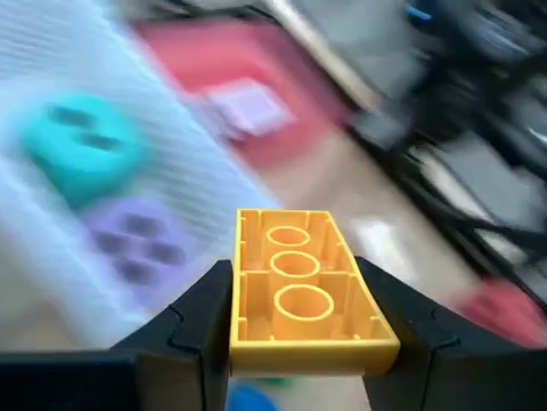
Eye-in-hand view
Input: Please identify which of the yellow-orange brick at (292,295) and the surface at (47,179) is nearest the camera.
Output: the yellow-orange brick at (292,295)
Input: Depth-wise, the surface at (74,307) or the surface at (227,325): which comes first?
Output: the surface at (227,325)
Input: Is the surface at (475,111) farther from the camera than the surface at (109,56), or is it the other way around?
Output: the surface at (475,111)
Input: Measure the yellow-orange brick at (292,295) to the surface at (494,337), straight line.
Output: 3.8 cm
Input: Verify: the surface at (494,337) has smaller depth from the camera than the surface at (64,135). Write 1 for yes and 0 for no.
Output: 1
